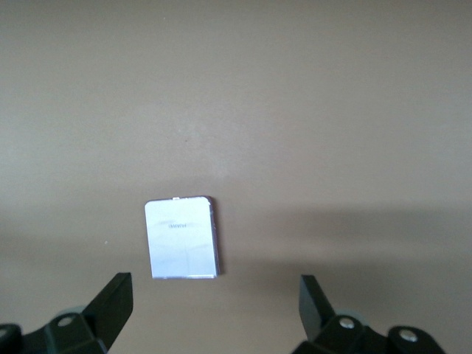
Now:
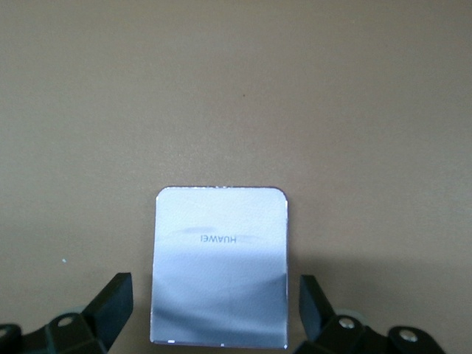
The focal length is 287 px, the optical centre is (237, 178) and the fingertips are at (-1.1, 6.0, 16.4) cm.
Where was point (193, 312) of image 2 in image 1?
[170, 262]
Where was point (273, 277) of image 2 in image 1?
[206, 242]
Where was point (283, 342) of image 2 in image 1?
[214, 273]
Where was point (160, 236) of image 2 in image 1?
[149, 226]
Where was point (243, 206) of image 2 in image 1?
[187, 208]
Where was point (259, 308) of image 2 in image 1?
[201, 258]
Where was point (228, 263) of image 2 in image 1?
[183, 237]
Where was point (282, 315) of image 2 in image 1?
[212, 260]
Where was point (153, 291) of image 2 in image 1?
[150, 254]
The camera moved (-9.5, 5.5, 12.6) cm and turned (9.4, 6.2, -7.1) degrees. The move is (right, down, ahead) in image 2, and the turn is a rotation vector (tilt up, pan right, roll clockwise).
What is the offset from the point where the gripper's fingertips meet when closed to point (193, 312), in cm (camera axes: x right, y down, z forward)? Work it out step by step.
Same point in image 1: (170, 262)
Lens distortion: small
With the camera's turn undone = (170, 262) rotated by (-9.4, -6.2, 7.1) degrees = (117, 308)
Parallax in x = 117 - 193 = -76 px
Pixels from centre = 117 - 237 = -120 px
Depth = (focal length * move right - pixels from centre * move ahead) / parallax = (287 * (-9.5) - (-120) * 12.6) / (-76) = (-2726.5 - (-1512)) / (-76) = -1214.5 / (-76) = 16.0 cm
Right of the camera = (x - centre x) * depth / focal length = (193 - 237) * 16.0 / 287 = -2.5 cm
Down from the camera = (y - centre y) * depth / focal length = (312 - 178) * 16.0 / 287 = 7.5 cm
From the fingertips = (right, down, depth) - fingertips = (-2.5, 7.5, 16.0) - (-1.1, 6.0, 16.4) = (-1.4, 1.5, -0.4) cm
Would closing now pinch that exact spot? maybe
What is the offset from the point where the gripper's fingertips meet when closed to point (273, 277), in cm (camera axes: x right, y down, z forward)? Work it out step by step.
Same point in image 1: (206, 242)
Lens distortion: small
With the camera's turn undone = (206, 242) rotated by (-9.4, -6.2, 7.1) degrees = (160, 289)
Parallax in x = 160 - 273 = -113 px
Pixels from centre = 160 - 237 = -77 px
Depth = (focal length * move right - pixels from centre * move ahead) / parallax = (287 * (-9.5) - (-77) * 12.6) / (-113) = (-2726.5 - (-970.2)) / (-113) = -1756.3 / (-113) = 15.5 cm
Right of the camera = (x - centre x) * depth / focal length = (273 - 237) * 15.5 / 287 = 1.9 cm
Down from the camera = (y - centre y) * depth / focal length = (277 - 178) * 15.5 / 287 = 5.3 cm
From the fingertips = (right, down, depth) - fingertips = (1.9, 5.3, 15.5) - (-1.1, 6.0, 16.4) = (3.0, -0.7, -0.9) cm
Would closing now pinch that exact spot? maybe
